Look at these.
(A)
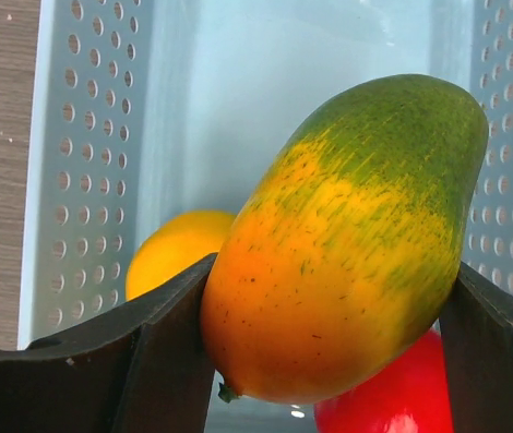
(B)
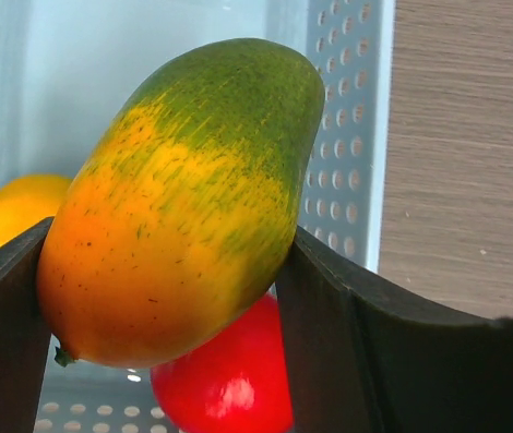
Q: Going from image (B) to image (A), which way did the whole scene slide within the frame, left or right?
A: Right
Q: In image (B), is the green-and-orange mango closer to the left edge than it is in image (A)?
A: Yes
